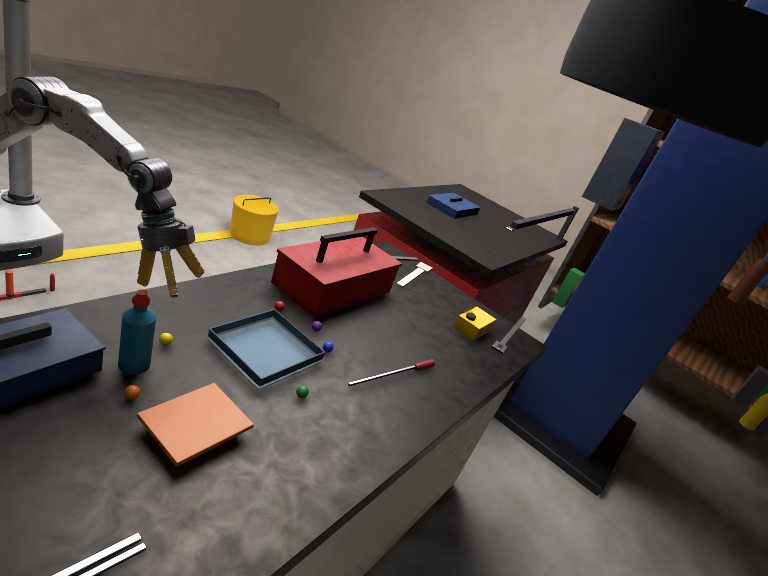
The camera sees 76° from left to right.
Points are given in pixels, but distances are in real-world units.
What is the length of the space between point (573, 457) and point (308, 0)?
21.646ft

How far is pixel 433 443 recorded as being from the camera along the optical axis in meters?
1.258

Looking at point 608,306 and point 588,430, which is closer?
point 608,306

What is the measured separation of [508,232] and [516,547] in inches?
63.02

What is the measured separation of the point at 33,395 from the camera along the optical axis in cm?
98.9

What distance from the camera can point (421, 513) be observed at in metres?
2.009

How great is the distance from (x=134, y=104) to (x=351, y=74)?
2666 mm

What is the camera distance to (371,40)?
6171mm

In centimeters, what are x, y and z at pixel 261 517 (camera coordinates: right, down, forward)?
(-23.1, 43.3, 92.6)

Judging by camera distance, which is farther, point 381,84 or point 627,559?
point 381,84

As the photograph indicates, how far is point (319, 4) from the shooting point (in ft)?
21.500

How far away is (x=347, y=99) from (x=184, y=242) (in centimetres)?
606.1

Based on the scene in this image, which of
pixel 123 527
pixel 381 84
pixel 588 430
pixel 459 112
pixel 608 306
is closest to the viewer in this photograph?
pixel 123 527

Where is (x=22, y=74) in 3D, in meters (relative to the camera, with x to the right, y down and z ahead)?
(-0.897, -0.530, 1.218)

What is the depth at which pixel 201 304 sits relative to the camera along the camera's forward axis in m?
1.422

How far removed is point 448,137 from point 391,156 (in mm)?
861

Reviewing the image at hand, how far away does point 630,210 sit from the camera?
2261 millimetres

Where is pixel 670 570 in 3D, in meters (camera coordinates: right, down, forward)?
(1.308, 1.290, 2.240)

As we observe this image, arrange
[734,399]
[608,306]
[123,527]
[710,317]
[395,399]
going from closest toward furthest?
1. [123,527]
2. [395,399]
3. [608,306]
4. [734,399]
5. [710,317]

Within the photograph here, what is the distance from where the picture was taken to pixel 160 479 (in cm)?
92.6

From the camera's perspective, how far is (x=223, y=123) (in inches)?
235.66

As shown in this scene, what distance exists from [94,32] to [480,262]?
259.14 inches

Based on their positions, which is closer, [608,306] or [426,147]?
[608,306]
